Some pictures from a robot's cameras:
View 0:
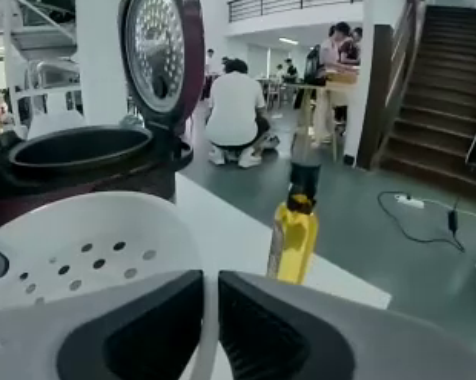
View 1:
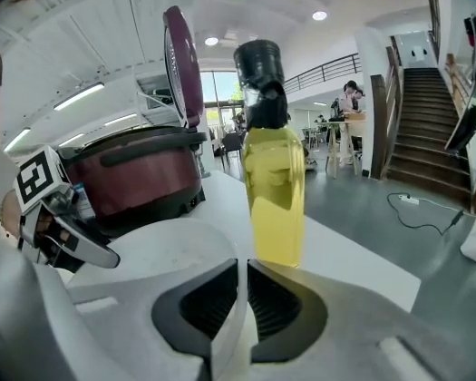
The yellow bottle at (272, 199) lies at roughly 0.1 meters from the camera.
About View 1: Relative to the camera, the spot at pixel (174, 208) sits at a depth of 0.3 meters.
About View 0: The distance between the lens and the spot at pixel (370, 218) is 1.4 meters.
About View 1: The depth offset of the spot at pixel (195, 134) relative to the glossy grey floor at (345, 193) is -1.0 meters.
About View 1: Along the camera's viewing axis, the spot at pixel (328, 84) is 4.0 meters out.
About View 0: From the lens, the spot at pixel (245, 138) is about 1.8 meters away.
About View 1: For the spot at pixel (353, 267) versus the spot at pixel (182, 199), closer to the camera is the spot at pixel (353, 267).
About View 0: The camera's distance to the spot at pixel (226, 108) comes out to 1.8 meters.
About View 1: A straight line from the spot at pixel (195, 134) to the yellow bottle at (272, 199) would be 0.2 meters long.
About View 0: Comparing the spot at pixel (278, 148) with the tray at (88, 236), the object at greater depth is the spot at pixel (278, 148).
